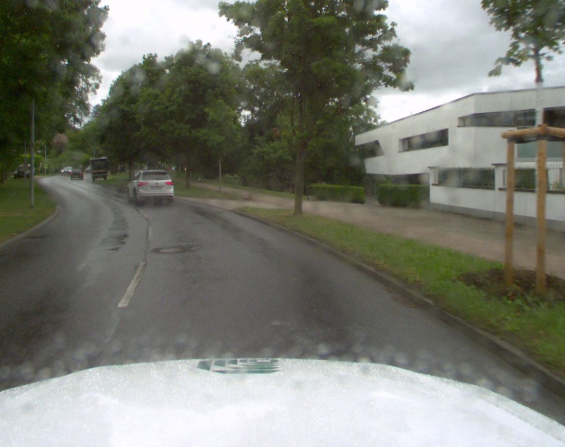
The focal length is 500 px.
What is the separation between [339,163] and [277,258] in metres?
57.4

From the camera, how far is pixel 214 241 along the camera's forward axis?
1094 cm

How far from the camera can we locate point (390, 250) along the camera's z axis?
8422mm

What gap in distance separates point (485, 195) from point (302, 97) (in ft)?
22.6

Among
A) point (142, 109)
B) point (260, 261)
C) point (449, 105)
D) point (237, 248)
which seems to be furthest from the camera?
point (142, 109)

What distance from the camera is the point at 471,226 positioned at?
14795 millimetres

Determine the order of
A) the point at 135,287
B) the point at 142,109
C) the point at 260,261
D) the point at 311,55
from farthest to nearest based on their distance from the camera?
the point at 142,109
the point at 311,55
the point at 260,261
the point at 135,287

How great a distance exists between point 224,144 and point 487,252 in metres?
22.5

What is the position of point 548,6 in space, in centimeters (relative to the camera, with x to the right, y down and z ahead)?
(265, -216, 513)

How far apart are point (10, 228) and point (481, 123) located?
25.8 meters

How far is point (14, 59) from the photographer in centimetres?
1607

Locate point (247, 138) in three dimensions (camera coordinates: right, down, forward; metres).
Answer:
(-4.62, -10.35, 60.13)

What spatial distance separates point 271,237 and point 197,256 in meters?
2.96

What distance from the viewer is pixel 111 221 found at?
1572cm

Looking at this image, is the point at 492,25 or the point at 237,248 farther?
the point at 237,248

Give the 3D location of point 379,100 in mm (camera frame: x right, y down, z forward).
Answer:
(2948, -3807, 15679)

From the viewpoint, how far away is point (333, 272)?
25.3ft

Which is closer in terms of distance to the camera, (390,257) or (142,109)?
(390,257)

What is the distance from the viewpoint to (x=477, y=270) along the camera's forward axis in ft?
20.9

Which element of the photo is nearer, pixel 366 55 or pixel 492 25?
pixel 492 25

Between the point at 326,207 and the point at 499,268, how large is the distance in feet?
57.3

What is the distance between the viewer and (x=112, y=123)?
1748 inches

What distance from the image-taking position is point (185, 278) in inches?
285
